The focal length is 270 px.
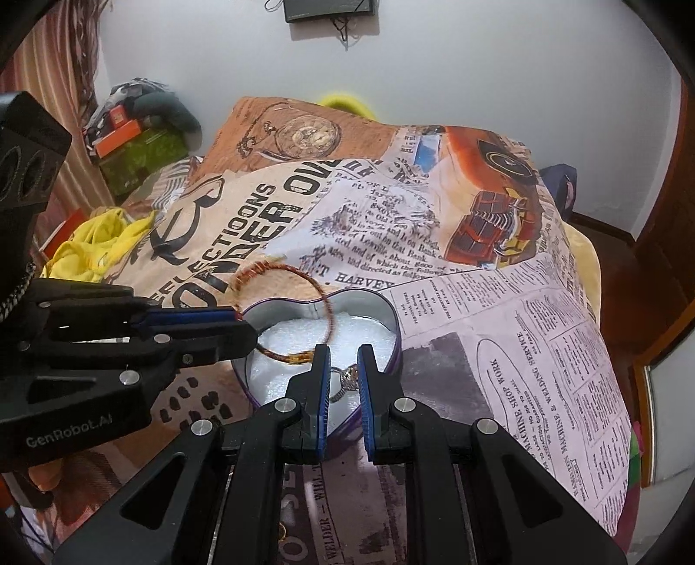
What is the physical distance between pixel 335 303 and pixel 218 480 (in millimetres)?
126

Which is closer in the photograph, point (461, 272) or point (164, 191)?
point (461, 272)

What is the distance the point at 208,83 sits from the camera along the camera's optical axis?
3.439 ft

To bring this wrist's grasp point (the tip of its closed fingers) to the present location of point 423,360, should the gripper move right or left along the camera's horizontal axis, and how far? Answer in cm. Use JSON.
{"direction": "right", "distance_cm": 5.3}

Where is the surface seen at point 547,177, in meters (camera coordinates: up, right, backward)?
(0.518, 0.984, -0.900)

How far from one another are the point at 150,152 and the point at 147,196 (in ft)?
1.896

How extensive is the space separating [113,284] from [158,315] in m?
0.206

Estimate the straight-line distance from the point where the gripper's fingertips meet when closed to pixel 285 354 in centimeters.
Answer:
4.1

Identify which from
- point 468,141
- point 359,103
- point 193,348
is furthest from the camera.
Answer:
point 359,103

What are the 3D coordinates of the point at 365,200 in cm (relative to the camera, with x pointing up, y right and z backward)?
(8.7, 2.7, -25.9)

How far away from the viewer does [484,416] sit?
0.128m

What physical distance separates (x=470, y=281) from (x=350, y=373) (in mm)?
133

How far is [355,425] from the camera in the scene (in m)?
0.122

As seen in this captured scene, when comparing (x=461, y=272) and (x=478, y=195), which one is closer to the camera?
(x=461, y=272)

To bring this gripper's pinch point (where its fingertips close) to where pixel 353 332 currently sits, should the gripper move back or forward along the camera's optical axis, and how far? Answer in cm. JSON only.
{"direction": "forward", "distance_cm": 2.9}

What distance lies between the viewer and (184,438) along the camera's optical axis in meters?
0.057

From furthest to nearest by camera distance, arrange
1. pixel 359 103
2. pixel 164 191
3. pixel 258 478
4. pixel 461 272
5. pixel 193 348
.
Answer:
pixel 359 103
pixel 164 191
pixel 461 272
pixel 193 348
pixel 258 478

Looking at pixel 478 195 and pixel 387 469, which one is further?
pixel 478 195

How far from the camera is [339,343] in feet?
0.506

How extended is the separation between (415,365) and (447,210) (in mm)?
191

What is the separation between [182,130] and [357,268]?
1705 mm

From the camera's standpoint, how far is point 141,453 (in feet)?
0.353

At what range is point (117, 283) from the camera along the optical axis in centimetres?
21.6

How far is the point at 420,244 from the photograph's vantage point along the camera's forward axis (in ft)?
0.795

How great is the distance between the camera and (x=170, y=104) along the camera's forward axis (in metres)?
1.024

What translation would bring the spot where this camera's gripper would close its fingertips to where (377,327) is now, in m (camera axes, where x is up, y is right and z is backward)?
(0.013, 0.022, -0.027)

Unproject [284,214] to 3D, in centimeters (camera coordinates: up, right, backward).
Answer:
(7.4, -5.6, -26.4)
